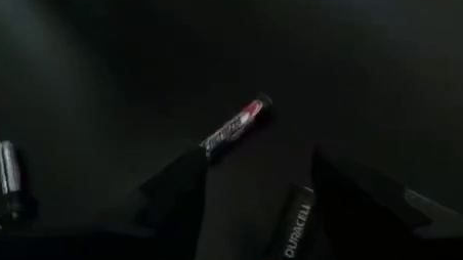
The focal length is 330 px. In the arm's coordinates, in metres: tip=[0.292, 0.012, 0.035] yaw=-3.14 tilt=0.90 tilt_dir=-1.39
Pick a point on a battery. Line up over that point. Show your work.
Battery: at (234, 129)
Going straight down, the gripper lands at: (274, 191)
Gap right in the picture ≈ -0.017 m
Gap up in the picture ≈ 0.030 m
Picture right, in the arm's axes = (cos(yaw), sin(yaw)) = (cos(-3.14), sin(-3.14)) = (-1.000, -0.002)
Picture up, in the arm's axes = (-sin(yaw), cos(yaw)) = (0.002, -1.000)
Move = gap right × picture right + gap up × picture up = -0.017 × (-1.000, -0.002) + 0.030 × (0.002, -1.000) = (0.017, -0.030) m
Goal = tip + move = (0.292, 0.012) + (0.017, -0.030) = (0.309, -0.018) m
Distance to move = √(0.017² + (-0.030)²) = 0.034 m
Lined up already (within 0.02 m)? 0.034 ≥ 0.02, so no
